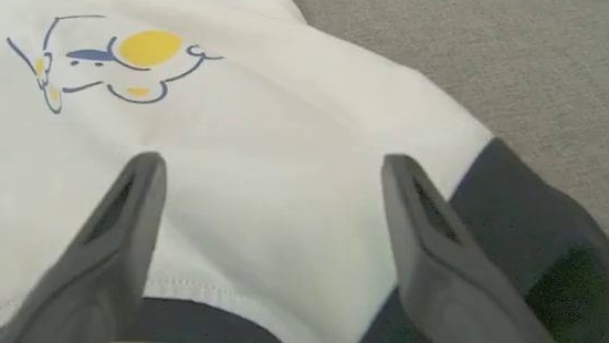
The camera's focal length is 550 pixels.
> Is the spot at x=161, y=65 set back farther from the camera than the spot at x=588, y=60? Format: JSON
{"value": false}
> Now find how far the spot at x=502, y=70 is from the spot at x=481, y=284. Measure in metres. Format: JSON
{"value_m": 0.186}
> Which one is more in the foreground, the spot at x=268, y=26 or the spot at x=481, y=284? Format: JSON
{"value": "spot at x=481, y=284"}
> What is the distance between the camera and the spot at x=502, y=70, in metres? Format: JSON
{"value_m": 0.242}
